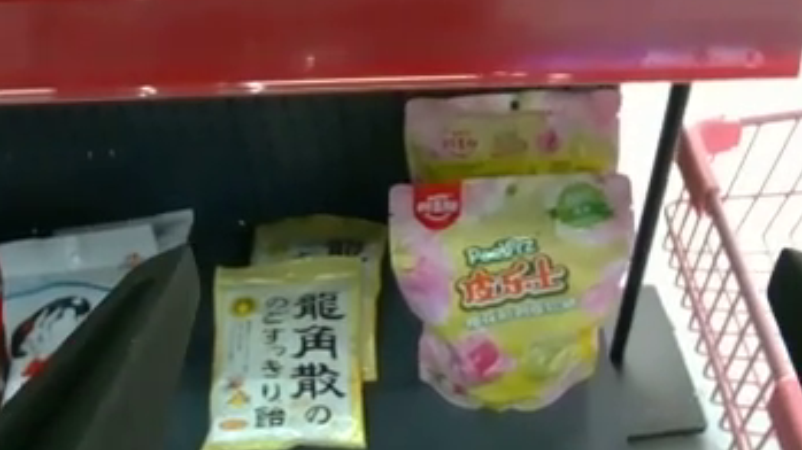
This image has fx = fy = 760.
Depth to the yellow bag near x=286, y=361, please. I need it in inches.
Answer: Approximately 24.8 in.
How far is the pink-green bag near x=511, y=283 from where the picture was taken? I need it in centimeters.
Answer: Around 54.0 cm.
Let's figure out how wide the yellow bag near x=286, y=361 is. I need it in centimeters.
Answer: 12.6 cm, roughly.
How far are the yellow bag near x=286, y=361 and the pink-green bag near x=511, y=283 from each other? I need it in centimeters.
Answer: Around 20.7 cm, point to point.
